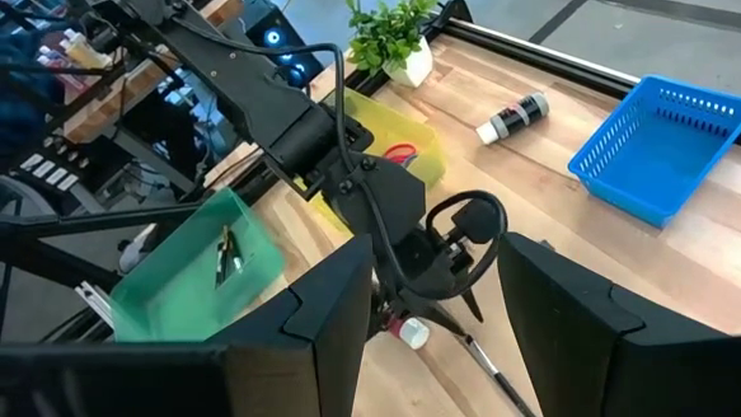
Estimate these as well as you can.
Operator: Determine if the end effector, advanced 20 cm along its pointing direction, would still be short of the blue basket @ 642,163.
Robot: Yes.
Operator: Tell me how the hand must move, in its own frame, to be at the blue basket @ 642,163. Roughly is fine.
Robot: You'd move 26 cm right, 9 cm down and 35 cm forward.
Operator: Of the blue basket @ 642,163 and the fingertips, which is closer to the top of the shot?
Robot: The blue basket @ 642,163 is closer to the top edge than the fingertips.
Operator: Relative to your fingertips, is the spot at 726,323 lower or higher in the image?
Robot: The spot at 726,323 is lower in the image.
